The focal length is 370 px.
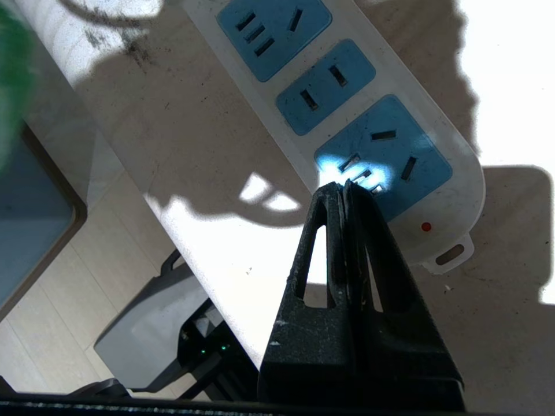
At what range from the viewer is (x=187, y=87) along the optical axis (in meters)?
0.168

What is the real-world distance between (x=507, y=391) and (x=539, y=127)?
8.7cm

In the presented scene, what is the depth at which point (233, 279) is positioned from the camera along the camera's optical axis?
0.157 m

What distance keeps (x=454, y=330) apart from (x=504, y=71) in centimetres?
9.0

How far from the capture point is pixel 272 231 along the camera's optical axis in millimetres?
152

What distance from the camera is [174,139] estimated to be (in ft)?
0.559

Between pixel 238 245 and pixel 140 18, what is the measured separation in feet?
0.382

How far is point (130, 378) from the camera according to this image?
0.759m

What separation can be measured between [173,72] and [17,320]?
1.507 m

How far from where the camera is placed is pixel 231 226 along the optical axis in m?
0.159

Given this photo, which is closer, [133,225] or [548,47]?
[548,47]

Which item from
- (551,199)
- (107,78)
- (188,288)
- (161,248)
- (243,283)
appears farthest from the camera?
(161,248)

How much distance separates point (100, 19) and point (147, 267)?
1.010 meters

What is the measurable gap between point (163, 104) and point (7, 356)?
1.560 metres

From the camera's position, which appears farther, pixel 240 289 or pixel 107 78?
pixel 107 78

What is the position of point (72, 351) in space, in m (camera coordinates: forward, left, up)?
(1.229, 0.646, -0.456)

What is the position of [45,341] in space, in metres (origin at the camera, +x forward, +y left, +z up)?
(1.278, 0.757, -0.439)

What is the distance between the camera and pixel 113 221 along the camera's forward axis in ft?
3.853

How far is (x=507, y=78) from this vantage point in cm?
11.6

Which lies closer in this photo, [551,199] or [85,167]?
[551,199]

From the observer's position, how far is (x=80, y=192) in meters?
1.211

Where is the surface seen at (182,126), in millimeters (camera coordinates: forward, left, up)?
(169, 41, 36)

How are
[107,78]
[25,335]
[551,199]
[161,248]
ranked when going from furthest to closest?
[25,335] > [161,248] > [107,78] > [551,199]
